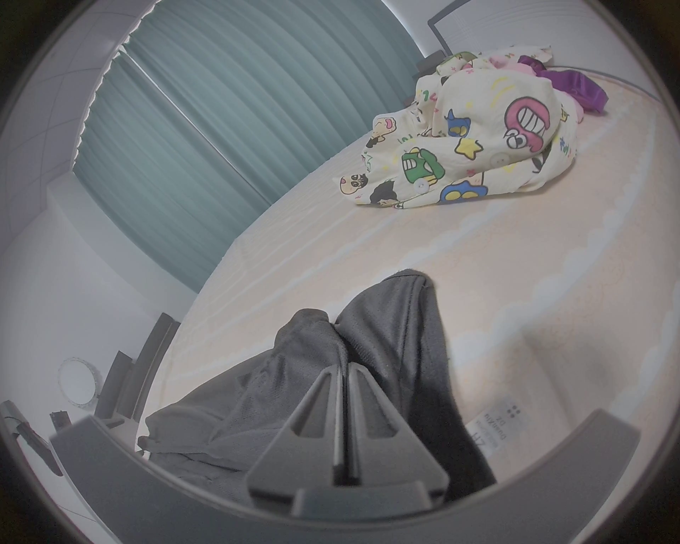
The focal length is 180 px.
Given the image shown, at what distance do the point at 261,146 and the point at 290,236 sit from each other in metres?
1.27

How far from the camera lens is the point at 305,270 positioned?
0.785ft

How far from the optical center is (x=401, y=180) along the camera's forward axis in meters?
0.17

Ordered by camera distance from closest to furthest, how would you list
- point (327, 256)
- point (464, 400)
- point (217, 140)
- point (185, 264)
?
point (464, 400) < point (327, 256) < point (217, 140) < point (185, 264)

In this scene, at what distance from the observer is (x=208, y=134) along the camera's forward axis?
1.02 m

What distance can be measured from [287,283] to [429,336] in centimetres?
19.8

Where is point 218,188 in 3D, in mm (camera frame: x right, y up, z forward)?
(-1035, 711, 1311)

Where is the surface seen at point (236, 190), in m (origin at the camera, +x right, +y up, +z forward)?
(-0.865, 0.688, 1.345)

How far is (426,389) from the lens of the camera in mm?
73

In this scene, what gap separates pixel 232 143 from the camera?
1108 mm

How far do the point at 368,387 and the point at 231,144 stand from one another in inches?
66.84

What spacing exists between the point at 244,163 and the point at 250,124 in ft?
0.99

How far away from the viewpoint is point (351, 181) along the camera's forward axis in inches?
9.59

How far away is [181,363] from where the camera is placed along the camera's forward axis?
0.35m

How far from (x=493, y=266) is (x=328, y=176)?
0.61 meters

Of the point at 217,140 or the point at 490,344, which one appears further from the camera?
the point at 217,140

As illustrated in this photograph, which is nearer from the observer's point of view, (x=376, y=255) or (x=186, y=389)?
(x=376, y=255)

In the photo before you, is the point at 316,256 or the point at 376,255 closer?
the point at 376,255

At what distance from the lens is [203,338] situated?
339 millimetres

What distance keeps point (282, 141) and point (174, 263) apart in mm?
1807

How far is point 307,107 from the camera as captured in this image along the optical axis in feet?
3.36

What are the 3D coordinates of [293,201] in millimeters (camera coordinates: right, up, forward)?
(-175, 270, 664)

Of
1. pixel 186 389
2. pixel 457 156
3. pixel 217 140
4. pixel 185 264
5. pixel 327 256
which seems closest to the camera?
pixel 457 156
